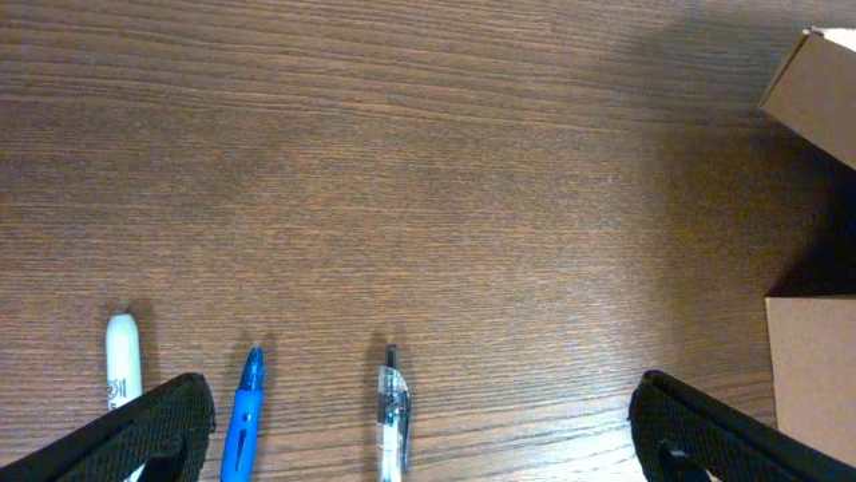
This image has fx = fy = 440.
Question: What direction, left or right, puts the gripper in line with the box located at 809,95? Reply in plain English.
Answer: From what I can see, right.

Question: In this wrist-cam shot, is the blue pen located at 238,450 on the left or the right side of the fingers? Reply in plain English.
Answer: Looks like left.

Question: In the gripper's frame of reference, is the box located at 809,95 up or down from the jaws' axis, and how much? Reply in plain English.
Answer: About 0.044 m up.

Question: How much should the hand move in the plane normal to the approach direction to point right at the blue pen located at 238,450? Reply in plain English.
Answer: The gripper should go 0.075 m left and 0.077 m down.

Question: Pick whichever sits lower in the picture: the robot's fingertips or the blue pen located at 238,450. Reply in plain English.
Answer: The blue pen located at 238,450 is lower in the picture.

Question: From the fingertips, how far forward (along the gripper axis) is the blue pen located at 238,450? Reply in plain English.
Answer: I'd say 0.046 m.

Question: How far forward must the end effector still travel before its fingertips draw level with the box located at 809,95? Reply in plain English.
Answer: About 0.146 m, forward only.

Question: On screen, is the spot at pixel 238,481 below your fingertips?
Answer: Yes.

